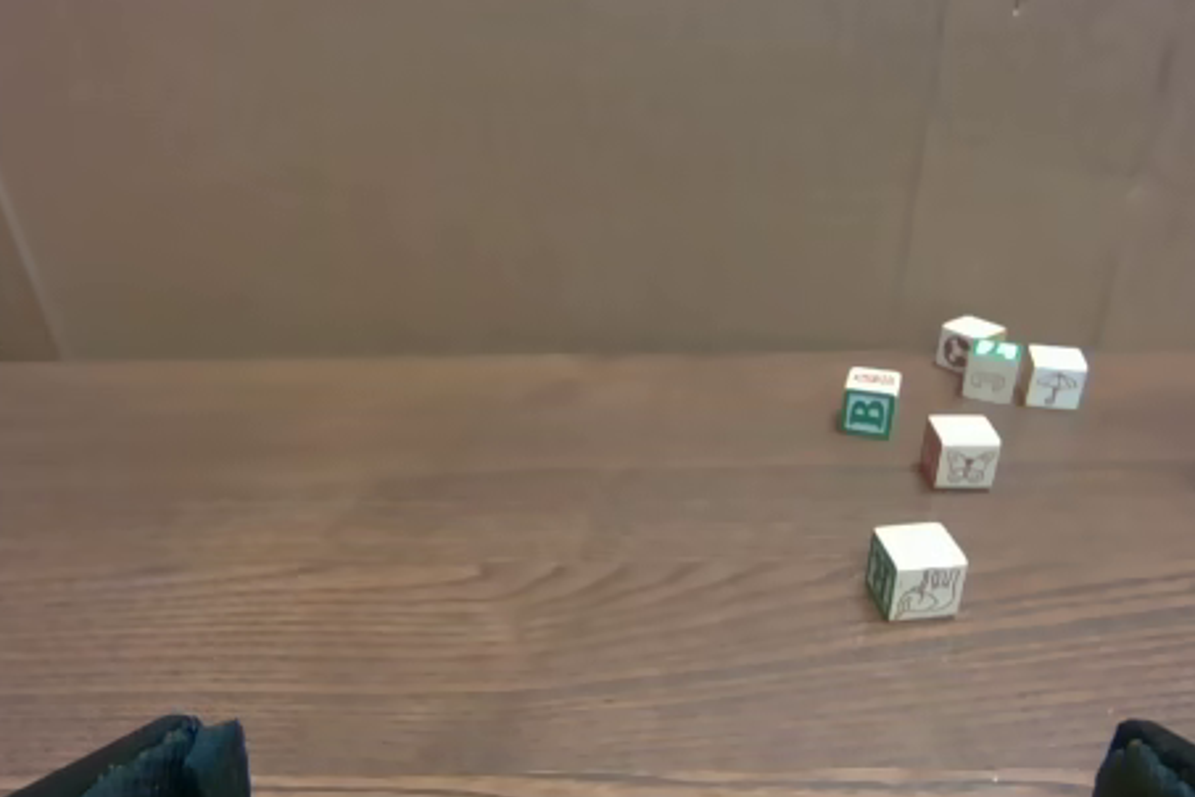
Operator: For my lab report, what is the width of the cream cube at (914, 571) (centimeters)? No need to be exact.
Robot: 4
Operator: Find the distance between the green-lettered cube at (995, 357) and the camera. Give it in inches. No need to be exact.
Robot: 21
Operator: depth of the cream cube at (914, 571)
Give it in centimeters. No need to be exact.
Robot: 35
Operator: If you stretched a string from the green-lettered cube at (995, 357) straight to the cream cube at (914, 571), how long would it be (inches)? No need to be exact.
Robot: 9
